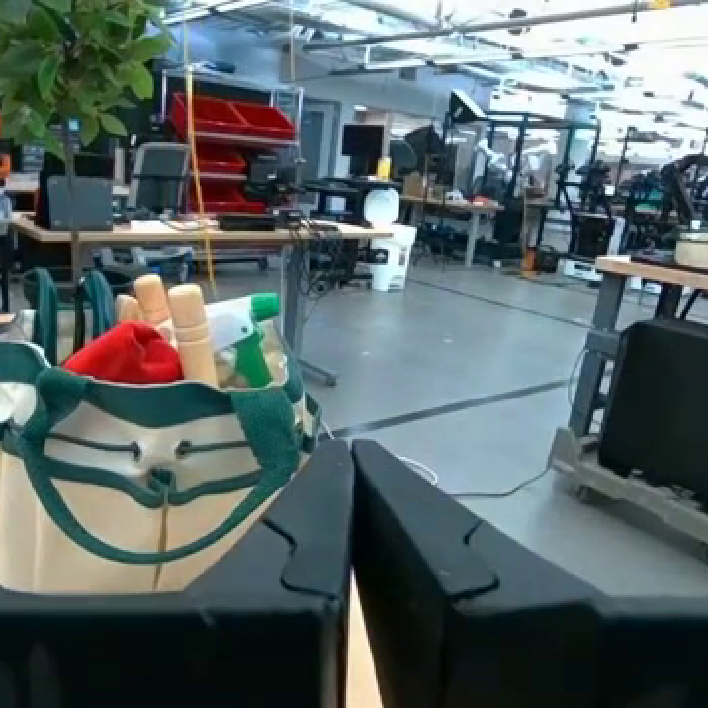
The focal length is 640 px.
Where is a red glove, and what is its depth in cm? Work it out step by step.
Position in the image: (131, 358)
Edge pixels: (76, 353), (177, 353)
Span in the image = 177 - 76 = 101 px
Real span ≈ 4.9 cm
Depth = focal length * real span / span in the image = 640 * 4.9 / 101 = 31.0 cm
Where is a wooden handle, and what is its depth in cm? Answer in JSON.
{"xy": [184, 293], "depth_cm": 32.1}
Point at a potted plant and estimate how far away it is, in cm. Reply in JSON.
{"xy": [52, 54], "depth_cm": 57.6}
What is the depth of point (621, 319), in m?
2.730
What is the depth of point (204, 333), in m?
0.330
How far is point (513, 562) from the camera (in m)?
0.064
